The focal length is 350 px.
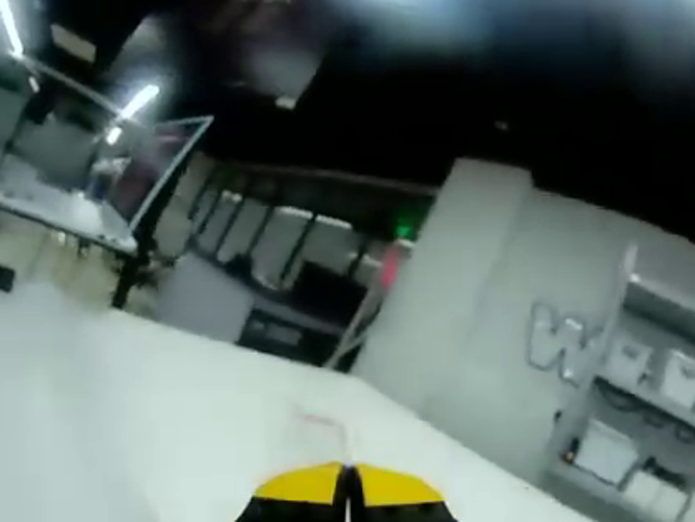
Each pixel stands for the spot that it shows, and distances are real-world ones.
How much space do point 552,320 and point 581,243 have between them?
700 millimetres

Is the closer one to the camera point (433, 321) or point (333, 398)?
point (333, 398)

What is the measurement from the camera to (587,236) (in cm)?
241.9

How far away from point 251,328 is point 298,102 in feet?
6.26

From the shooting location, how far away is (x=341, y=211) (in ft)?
14.06

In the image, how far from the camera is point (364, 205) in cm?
415.9

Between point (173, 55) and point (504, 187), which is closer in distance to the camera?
point (173, 55)

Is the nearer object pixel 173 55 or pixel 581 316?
pixel 173 55

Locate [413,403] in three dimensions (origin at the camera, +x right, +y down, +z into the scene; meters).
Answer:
(0.505, 1.067, 2.473)

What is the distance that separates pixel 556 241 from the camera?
255.2 cm

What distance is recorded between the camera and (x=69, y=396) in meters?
0.25

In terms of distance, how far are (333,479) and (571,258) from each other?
2.97 metres

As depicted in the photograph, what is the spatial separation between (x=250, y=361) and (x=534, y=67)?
2423mm

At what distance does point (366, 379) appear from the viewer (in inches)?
107.06

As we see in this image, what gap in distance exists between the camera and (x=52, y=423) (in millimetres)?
197

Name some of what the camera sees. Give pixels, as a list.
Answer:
- bag [320,424]

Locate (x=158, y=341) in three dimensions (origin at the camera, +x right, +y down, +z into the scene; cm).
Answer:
(-32.4, 13.1, 52.9)

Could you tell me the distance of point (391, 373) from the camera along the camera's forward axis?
263.9 centimetres
